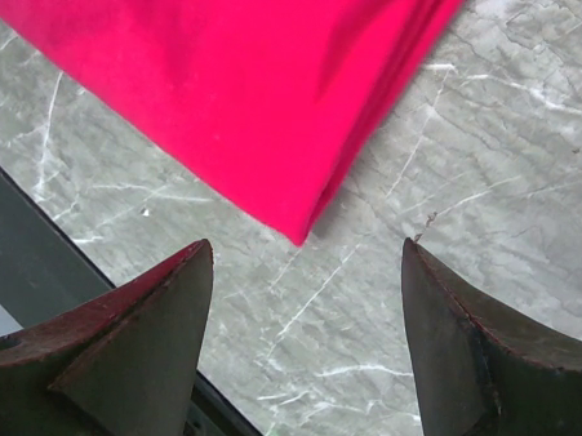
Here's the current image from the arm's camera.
- camera proximity the surface at (x=163, y=185) vs the surface at (x=392, y=26): the surface at (x=392, y=26)
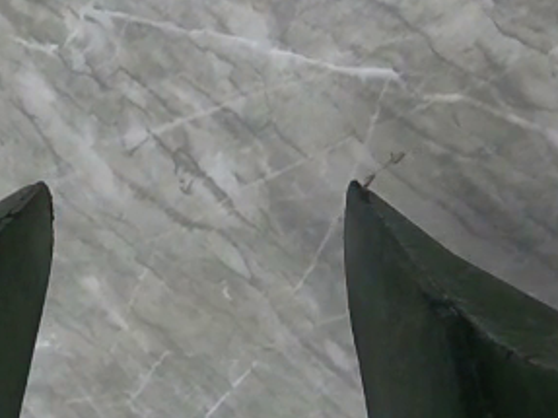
- camera proximity the surface at (x=533, y=317) vs the surface at (x=319, y=228): the surface at (x=533, y=317)
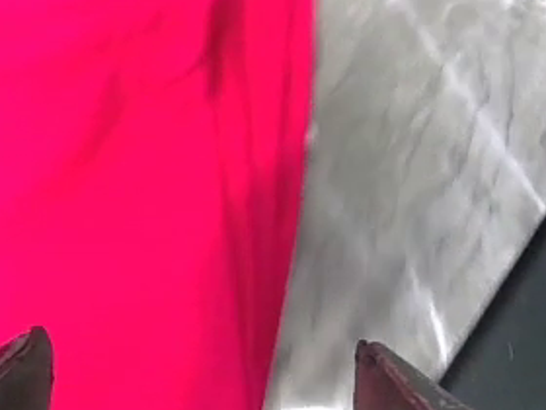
- camera proximity the surface at (x=406, y=348) vs the surface at (x=38, y=389): the surface at (x=38, y=389)
